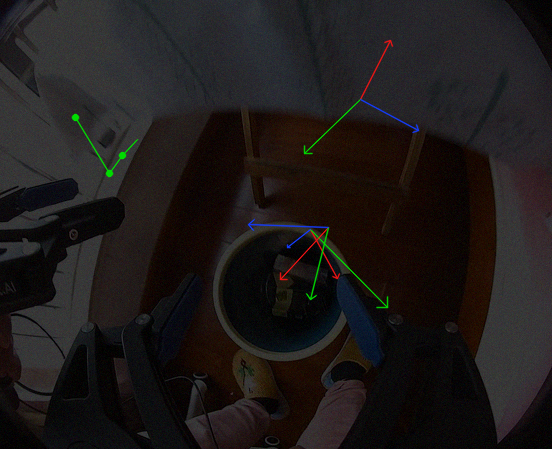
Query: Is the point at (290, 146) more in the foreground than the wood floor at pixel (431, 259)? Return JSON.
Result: {"result": false}
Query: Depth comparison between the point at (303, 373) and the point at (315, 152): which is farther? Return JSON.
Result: {"result": "point at (315, 152)"}
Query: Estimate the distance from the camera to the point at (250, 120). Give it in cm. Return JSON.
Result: {"result_cm": 47.6}
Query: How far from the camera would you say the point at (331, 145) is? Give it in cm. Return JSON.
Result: {"result_cm": 66.4}
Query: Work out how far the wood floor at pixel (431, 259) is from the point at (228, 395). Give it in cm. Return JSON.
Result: {"result_cm": 71.5}
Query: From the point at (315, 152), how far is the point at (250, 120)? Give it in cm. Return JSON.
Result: {"result_cm": 27.3}
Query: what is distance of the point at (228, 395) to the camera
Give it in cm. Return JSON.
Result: {"result_cm": 47.2}
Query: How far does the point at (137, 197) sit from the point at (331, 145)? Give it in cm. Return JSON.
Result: {"result_cm": 62.0}
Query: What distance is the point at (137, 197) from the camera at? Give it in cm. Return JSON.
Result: {"result_cm": 50.5}
